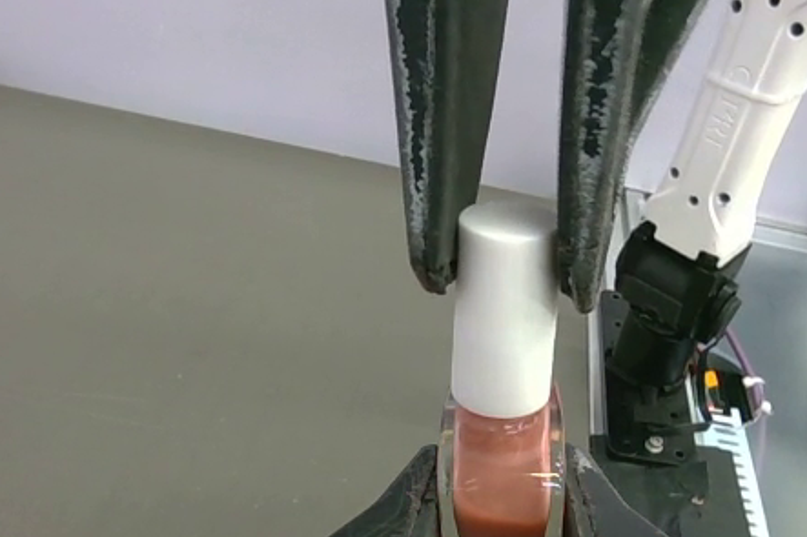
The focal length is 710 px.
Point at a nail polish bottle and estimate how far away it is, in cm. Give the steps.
Location: (500, 454)
Endpoints: (445, 409), (558, 409)
Size in the image = 558 - 445 = 113 px
Physical size: about 1.8 cm
Depth = focal length * physical size / size in the image = 710 * 1.8 / 113 = 11.3 cm
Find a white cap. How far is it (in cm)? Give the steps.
Location: (509, 290)
Endpoints: (500, 417), (510, 203)
Size in the image = sqrt((510 - 500)^2 + (417 - 203)^2) = 214 px
Physical size: about 3.2 cm
Depth = focal length * physical size / size in the image = 710 * 3.2 / 214 = 10.6 cm
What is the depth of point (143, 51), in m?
0.739
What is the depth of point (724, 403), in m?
0.595
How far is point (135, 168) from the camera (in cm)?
68.0
